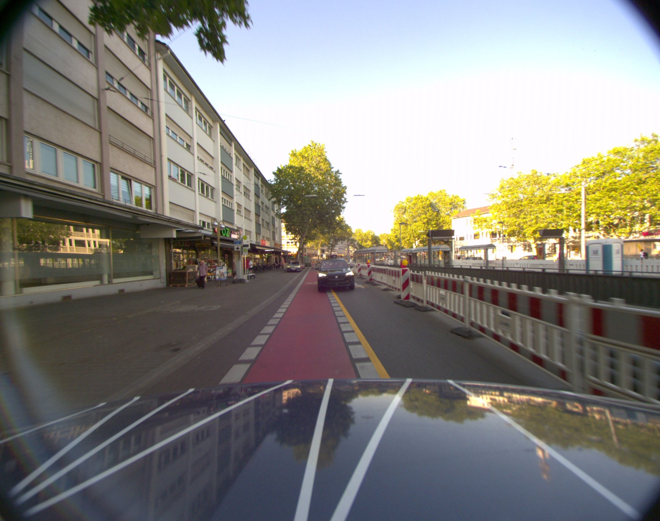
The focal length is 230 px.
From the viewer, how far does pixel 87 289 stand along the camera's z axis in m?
9.56

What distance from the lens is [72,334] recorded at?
5.38 metres

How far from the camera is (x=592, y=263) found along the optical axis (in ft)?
46.5

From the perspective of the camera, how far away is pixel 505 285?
953cm

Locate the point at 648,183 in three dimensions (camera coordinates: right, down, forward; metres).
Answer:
(40.45, -10.20, 29.58)

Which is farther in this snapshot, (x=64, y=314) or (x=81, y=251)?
(x=81, y=251)

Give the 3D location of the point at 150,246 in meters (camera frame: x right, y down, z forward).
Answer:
(-11.10, -0.99, 14.23)

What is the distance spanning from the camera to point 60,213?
8572mm

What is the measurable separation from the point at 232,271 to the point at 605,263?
2700cm

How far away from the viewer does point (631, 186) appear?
3005 centimetres

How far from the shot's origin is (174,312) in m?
8.00

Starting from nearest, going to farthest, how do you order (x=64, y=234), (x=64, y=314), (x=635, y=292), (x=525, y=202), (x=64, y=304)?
(x=635, y=292)
(x=64, y=314)
(x=64, y=304)
(x=64, y=234)
(x=525, y=202)

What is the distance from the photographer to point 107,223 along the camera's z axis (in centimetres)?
1049

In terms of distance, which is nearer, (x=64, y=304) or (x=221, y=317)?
(x=221, y=317)

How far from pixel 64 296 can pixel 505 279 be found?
56.7 feet

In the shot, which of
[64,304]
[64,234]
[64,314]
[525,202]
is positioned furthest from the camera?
[525,202]

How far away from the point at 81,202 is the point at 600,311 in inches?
607

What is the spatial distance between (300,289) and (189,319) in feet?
23.9

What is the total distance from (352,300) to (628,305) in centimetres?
762

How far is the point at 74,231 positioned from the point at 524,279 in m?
19.5

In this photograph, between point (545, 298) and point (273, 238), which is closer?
point (545, 298)

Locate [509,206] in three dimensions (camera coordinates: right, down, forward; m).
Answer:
(30.23, -9.65, 39.39)

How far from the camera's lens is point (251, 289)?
14425mm
